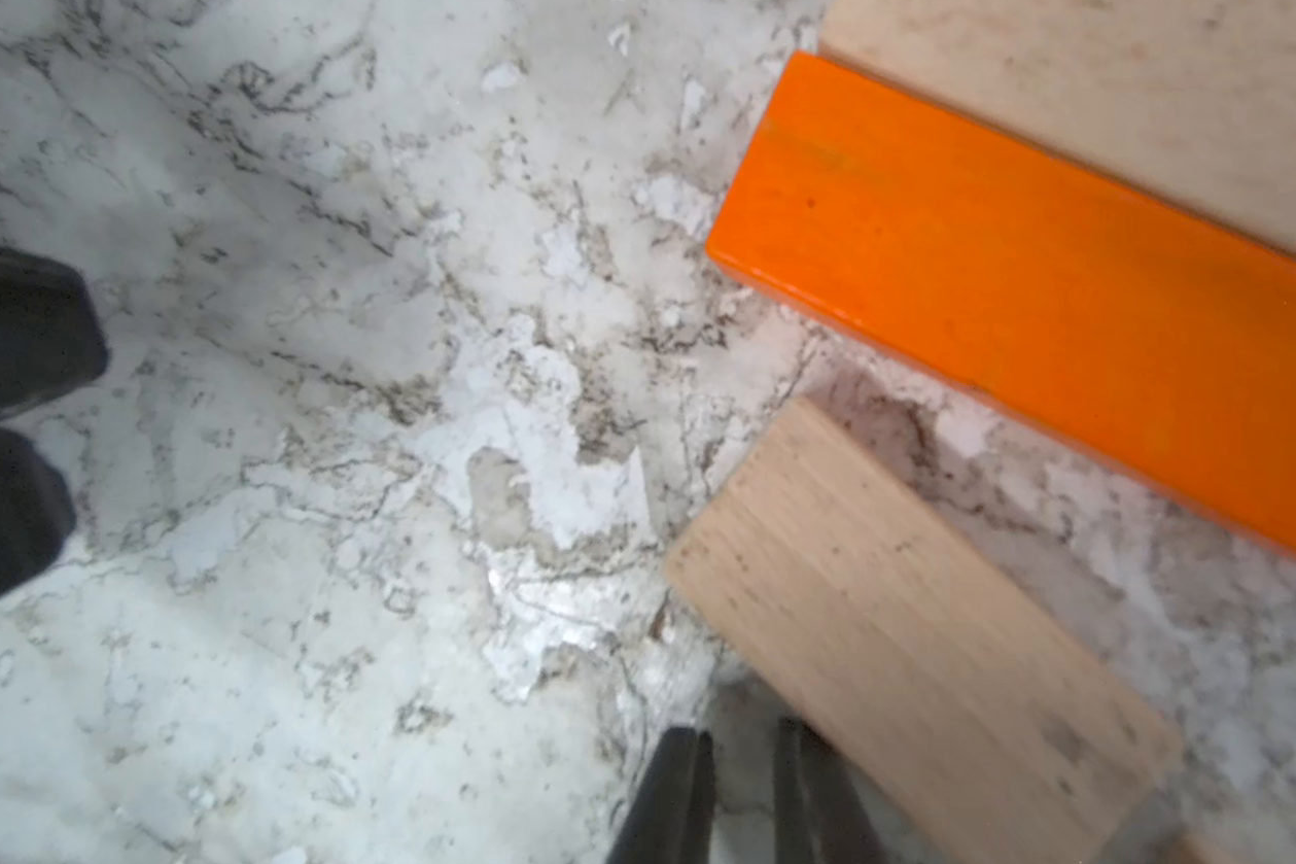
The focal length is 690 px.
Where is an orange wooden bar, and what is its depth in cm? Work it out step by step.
Location: (1251, 383)
Edges: (1047, 429), (1155, 199)
Apparent size = √((1155 - 1047)² + (429 - 199)²) = 254 px
True size ≈ 2.9 cm
Depth = focal length · true size / apparent size = 690 · 2.9 / 254 = 7.9 cm
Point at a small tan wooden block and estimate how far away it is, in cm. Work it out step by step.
Location: (880, 623)
Edges: (837, 747), (997, 570)
Apparent size = √((997 - 837)² + (747 - 570)²) = 239 px
True size ≈ 2.8 cm
Depth = focal length · true size / apparent size = 690 · 2.8 / 239 = 8.1 cm
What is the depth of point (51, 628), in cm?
11.8
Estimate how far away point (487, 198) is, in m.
0.110
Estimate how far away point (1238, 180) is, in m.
0.082
